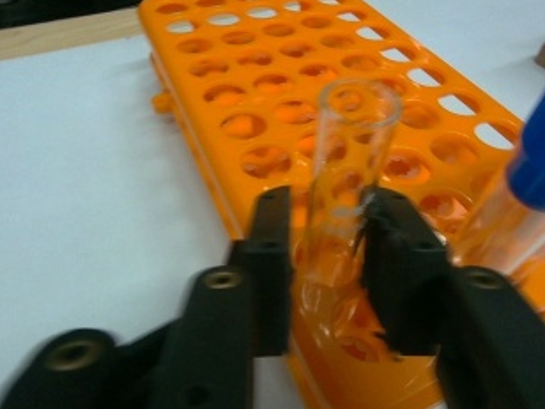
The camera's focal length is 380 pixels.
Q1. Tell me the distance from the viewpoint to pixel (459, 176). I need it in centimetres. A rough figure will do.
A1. about 13 centimetres

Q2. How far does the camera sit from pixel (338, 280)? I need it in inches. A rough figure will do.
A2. about 4 inches

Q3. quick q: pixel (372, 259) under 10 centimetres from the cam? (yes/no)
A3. yes

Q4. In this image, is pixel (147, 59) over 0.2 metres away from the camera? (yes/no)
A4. yes

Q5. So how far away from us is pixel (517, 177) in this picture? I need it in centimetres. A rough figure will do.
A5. about 6 centimetres

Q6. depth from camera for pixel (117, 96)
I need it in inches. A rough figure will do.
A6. about 10 inches

